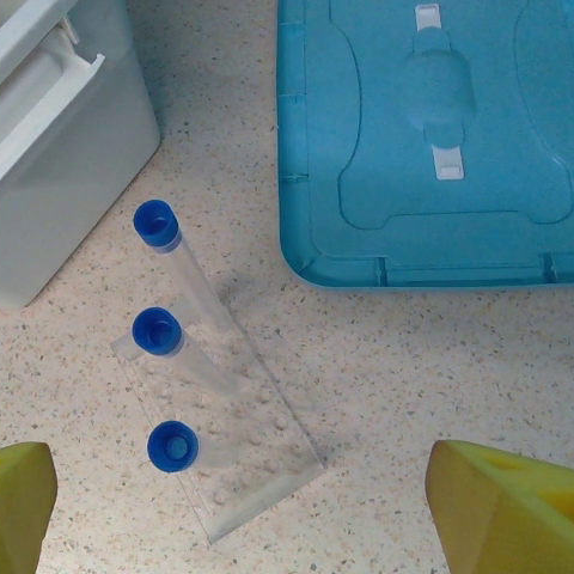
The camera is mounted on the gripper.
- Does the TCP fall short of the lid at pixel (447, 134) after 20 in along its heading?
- no
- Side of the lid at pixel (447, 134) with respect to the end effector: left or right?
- right
